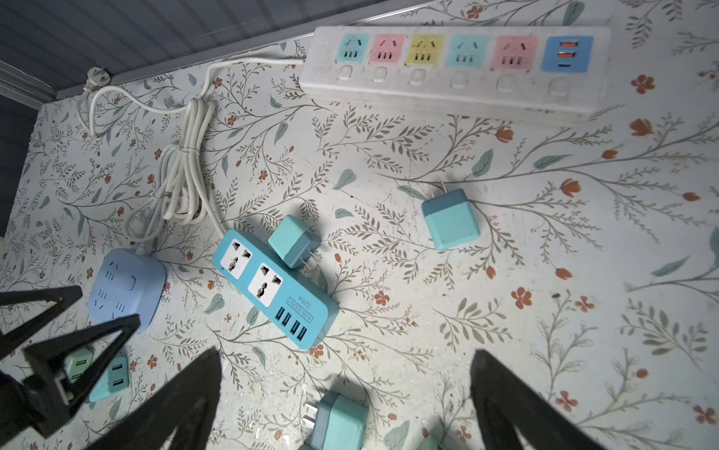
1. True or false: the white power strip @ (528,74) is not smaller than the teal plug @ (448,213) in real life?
true
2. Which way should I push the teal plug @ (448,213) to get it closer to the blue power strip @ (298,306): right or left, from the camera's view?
left
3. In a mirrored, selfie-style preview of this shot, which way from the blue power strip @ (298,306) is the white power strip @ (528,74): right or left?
left
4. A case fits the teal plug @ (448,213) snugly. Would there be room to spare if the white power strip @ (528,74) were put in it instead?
no
